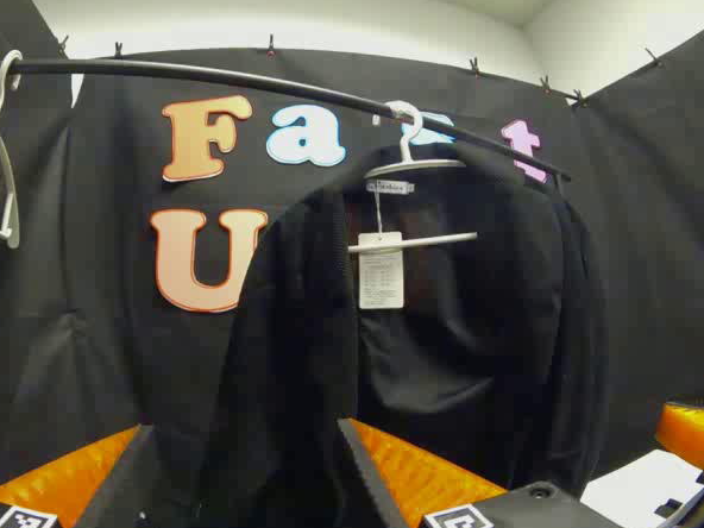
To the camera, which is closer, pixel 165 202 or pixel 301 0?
pixel 165 202

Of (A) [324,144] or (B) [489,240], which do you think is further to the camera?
(A) [324,144]

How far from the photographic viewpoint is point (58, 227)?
78.6cm

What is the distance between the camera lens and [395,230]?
0.408 m

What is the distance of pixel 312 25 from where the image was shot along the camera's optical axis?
1.319 metres

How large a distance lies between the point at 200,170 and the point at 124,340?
58.7 cm

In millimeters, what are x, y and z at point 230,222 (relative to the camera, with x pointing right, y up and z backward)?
(-317, 124, -956)

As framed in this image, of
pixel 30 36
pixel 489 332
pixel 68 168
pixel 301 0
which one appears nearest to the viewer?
pixel 489 332

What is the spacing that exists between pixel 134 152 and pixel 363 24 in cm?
122.7

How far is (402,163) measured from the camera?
405 mm

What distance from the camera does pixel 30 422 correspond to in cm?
59.7

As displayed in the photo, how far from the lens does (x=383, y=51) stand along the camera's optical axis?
1153 mm

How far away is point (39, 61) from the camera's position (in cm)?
20.7

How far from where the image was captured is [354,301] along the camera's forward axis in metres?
0.400

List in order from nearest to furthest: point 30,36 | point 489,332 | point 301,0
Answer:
point 489,332 < point 30,36 < point 301,0

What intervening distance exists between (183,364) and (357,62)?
3.861 feet

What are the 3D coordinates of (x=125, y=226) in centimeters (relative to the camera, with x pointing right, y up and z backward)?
(-61.0, 11.8, -89.7)

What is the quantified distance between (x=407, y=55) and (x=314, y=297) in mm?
1207

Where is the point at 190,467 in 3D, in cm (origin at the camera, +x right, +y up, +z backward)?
(-41.5, -67.9, -87.7)

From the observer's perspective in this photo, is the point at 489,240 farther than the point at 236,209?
No

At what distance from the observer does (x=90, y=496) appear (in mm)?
67

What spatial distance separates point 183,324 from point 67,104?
2.756 ft

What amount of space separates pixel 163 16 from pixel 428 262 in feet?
5.174
